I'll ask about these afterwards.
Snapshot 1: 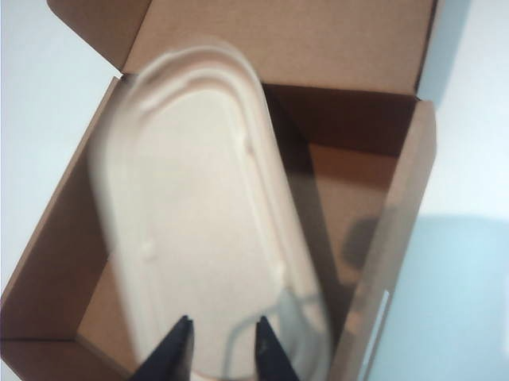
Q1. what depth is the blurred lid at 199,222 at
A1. About 7.9 inches

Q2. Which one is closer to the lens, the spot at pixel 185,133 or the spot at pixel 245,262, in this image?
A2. The spot at pixel 245,262

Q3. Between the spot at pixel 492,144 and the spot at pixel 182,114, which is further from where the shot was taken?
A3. The spot at pixel 182,114

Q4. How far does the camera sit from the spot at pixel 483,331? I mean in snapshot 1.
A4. About 6.2 inches

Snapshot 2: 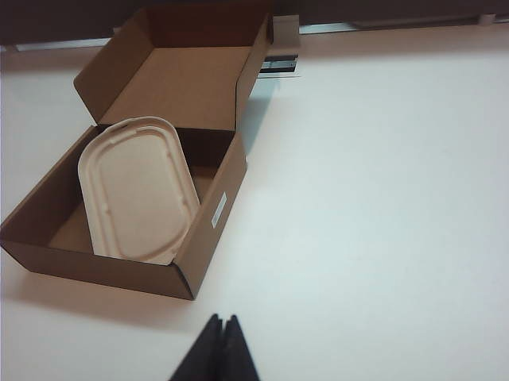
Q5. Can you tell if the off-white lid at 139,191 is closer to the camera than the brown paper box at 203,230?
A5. No

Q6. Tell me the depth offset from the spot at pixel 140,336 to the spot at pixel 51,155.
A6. About 8.6 inches

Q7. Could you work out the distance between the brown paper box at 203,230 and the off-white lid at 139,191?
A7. About 4.3 inches

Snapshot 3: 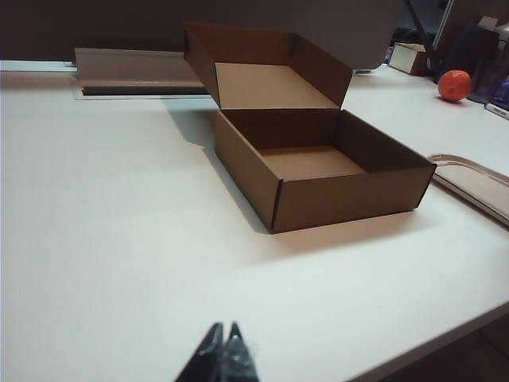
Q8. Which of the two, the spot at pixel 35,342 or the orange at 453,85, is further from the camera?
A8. The orange at 453,85

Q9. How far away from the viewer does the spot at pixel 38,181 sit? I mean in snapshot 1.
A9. About 14.5 inches

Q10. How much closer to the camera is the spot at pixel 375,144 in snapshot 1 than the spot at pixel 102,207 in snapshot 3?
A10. 6.7 inches

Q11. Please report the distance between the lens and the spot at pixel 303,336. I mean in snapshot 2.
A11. About 12.1 inches

